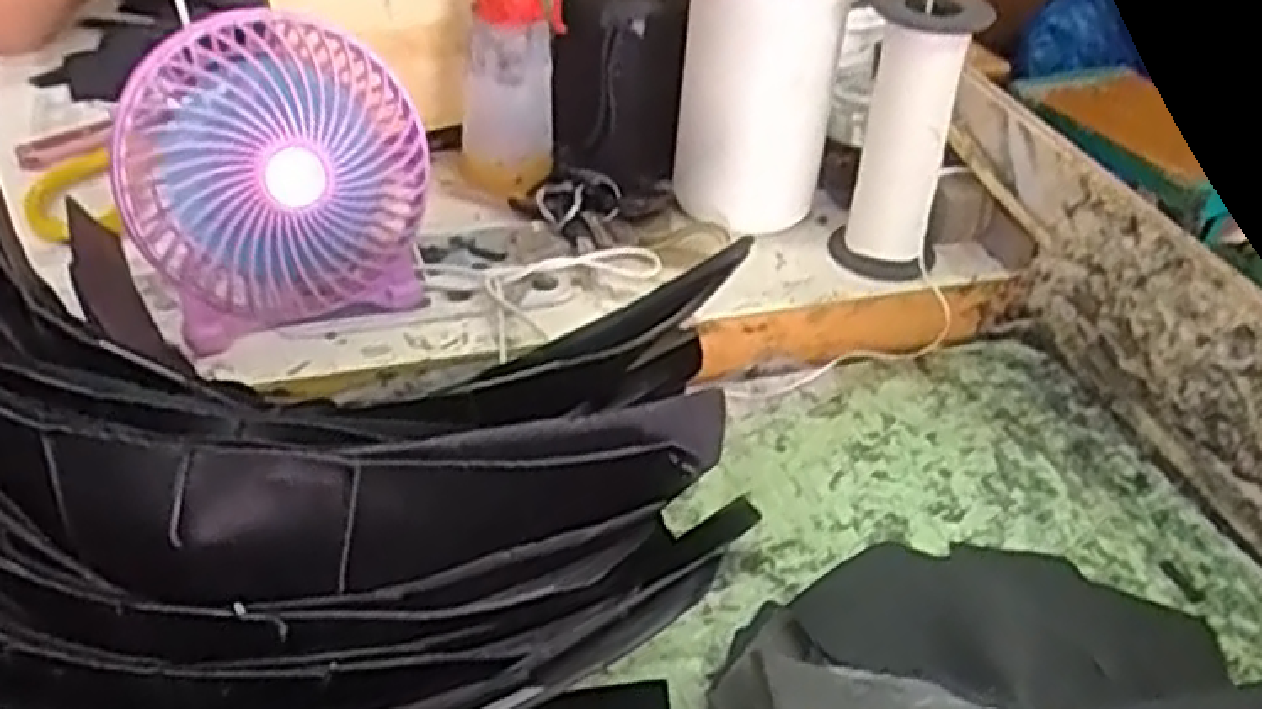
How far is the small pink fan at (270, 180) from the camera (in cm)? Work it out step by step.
Opposite edges: (215, 12), (215, 353)
Real span ≈ 15.6 cm
Span in pixels = 353 − 12 = 341 px
Focal length ≈ 1150 px
Depth = focal length × real span / span in pixels = 1150 × 15.6 / 341 = 52.6 cm
